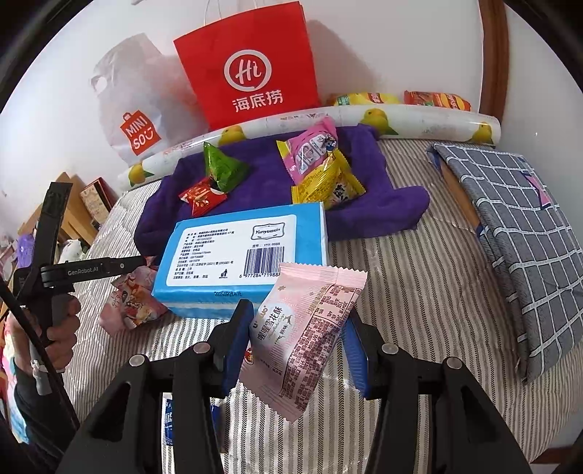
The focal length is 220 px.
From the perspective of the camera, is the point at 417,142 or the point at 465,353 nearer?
the point at 465,353

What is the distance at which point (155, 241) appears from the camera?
0.792 feet

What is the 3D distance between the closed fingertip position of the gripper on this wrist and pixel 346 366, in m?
0.078

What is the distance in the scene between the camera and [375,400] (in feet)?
0.452

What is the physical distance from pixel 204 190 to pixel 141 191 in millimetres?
256

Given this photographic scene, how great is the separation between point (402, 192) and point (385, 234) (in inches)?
1.91

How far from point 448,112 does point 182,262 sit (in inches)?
18.85

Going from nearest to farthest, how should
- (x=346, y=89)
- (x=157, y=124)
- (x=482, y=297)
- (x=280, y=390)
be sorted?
1. (x=280, y=390)
2. (x=482, y=297)
3. (x=157, y=124)
4. (x=346, y=89)

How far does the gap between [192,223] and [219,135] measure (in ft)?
0.741

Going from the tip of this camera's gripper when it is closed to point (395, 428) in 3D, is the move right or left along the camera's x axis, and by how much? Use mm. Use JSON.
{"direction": "right", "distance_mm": 25}

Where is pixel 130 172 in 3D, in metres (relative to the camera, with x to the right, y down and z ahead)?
(-0.374, -0.169, 0.385)

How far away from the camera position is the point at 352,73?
378 mm

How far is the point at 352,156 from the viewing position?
1.001 ft

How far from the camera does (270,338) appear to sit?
9.8cm

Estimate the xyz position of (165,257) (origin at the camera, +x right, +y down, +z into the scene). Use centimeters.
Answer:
(-12.4, 1.0, 18.8)

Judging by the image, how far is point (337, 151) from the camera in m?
0.218

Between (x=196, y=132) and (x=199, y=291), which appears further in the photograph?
(x=196, y=132)

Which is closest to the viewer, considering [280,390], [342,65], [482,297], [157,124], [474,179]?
[280,390]

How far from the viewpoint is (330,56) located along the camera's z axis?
350mm

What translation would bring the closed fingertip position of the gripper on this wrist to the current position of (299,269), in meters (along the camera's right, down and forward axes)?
(0.001, -0.024, -0.004)

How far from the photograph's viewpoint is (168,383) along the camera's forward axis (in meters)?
0.061

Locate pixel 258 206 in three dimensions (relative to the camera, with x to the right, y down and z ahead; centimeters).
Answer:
(-4.9, -5.4, 28.7)

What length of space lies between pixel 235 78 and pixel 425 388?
45.1 cm

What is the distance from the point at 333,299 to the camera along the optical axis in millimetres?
106

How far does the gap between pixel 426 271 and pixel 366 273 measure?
12.6 cm

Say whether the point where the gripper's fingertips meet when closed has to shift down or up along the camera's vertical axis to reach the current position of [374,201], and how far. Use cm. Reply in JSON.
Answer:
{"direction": "up", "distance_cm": 8.4}
